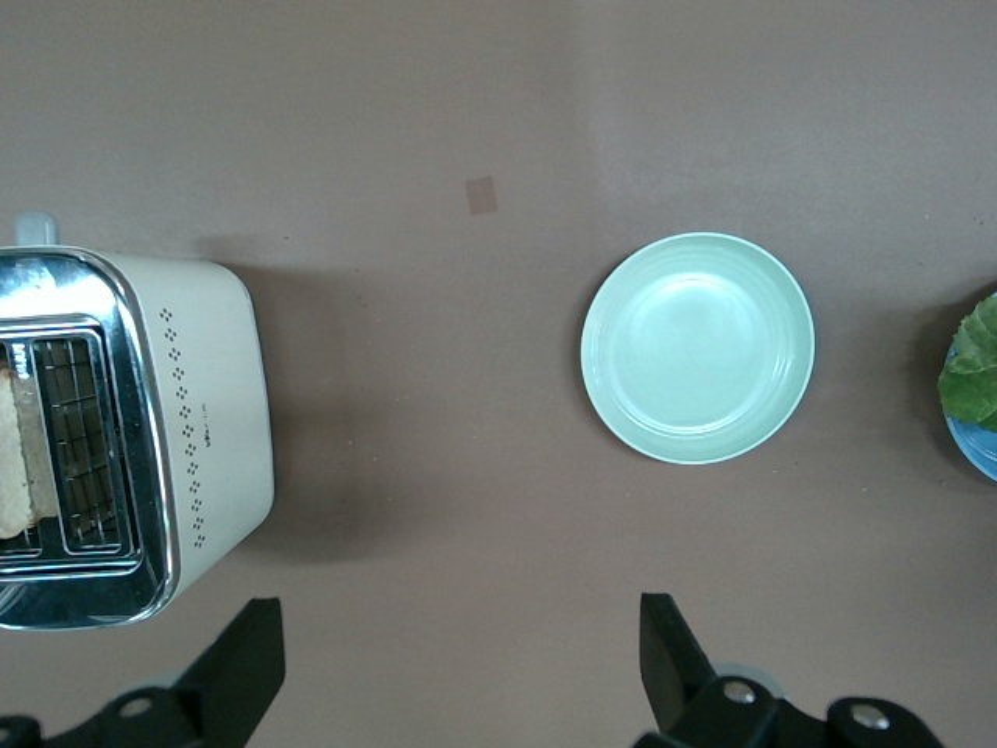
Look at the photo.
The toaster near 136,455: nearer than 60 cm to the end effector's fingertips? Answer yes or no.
yes
